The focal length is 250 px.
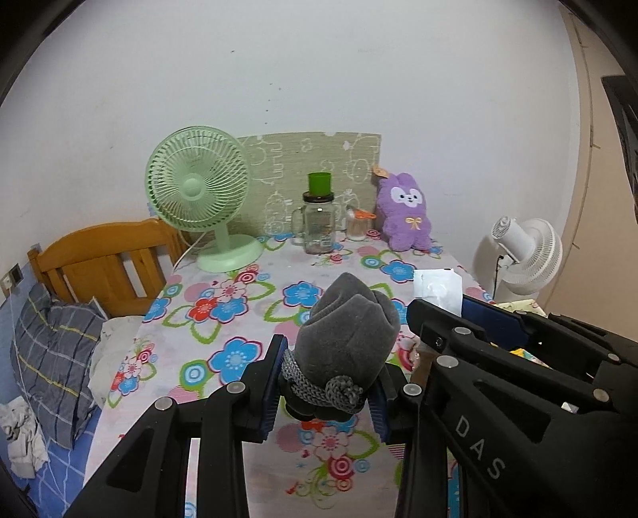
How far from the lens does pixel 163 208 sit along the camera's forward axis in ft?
1.280

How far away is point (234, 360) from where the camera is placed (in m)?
0.324

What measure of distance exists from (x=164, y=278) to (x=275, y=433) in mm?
684

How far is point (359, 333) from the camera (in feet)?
0.250

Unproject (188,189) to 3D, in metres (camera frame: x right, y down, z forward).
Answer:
(-0.236, -0.158, 0.368)

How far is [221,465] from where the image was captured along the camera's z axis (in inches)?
1.63

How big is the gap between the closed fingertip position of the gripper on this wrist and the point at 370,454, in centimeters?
18.4

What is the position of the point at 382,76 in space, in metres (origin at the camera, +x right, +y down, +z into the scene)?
(0.158, -0.530, 0.468)

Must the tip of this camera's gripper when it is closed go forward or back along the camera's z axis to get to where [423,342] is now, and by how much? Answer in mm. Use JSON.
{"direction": "back", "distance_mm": 26}

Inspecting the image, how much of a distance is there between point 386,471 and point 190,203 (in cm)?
49.9

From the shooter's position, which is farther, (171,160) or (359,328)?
(171,160)

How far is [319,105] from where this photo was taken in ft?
1.665

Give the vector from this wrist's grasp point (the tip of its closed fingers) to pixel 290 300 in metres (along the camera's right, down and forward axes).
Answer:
(-0.057, 0.004, 0.310)

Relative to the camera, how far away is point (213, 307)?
0.421 m

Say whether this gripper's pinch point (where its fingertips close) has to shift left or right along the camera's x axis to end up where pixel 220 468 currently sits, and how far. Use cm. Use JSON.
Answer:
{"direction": "left", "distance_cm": 2.3}

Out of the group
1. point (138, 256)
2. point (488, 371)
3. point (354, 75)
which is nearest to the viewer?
point (488, 371)

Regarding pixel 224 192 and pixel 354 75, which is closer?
pixel 224 192

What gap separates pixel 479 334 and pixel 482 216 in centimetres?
86.3

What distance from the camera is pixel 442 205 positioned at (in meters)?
0.696

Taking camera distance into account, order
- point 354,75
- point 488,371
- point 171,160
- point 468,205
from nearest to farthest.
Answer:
1. point 488,371
2. point 171,160
3. point 354,75
4. point 468,205

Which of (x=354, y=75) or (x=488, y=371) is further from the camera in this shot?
(x=354, y=75)

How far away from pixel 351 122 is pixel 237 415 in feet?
2.171

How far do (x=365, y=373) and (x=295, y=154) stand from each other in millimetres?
617

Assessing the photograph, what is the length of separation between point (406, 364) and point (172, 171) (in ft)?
1.623

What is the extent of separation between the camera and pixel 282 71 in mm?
441

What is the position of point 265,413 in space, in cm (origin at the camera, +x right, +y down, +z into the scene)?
(-1.8, 4.3, 6.9)

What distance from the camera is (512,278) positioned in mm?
647
